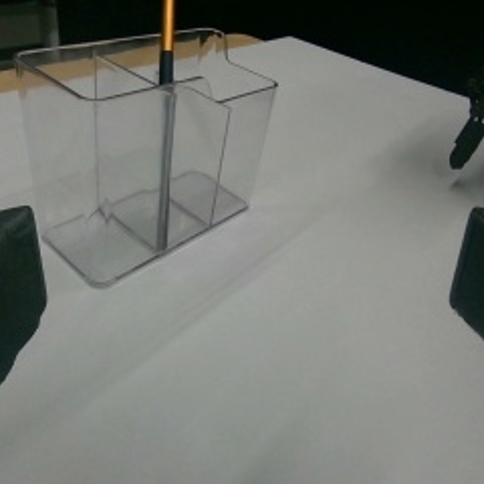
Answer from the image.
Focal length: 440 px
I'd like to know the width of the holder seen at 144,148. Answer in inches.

In reality, the holder seen at 144,148 is 5.1 inches wide.

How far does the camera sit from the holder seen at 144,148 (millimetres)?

In this image, the depth of the holder seen at 144,148 is roughly 196 millimetres.

